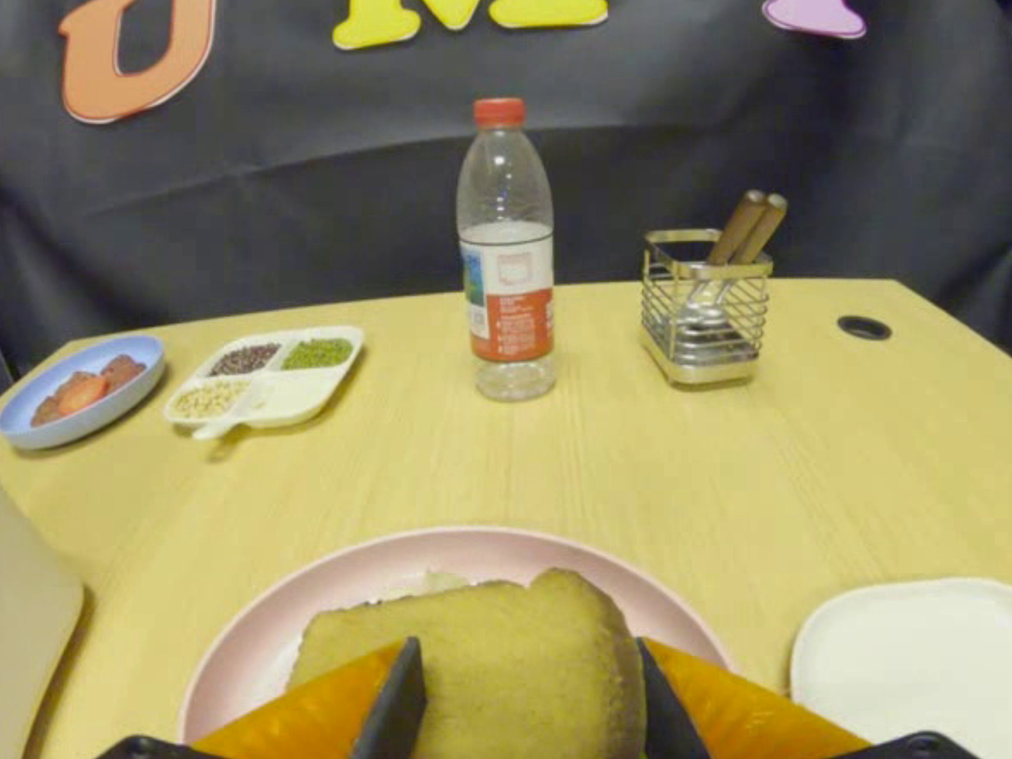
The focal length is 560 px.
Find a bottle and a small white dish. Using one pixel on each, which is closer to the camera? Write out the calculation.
Bottle: at (506, 219), depth ~ 33.9 cm
Small white dish: at (928, 654), depth ~ 18.1 cm
Compare the depths: 18.1 < 33.9
Closer: small white dish
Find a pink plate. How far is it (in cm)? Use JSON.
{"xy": [240, 675], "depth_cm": 18.3}
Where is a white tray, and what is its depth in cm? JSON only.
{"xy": [286, 391], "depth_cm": 42.0}
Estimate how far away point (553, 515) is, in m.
0.31
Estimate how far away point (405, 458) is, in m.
0.36
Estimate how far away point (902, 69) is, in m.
0.54
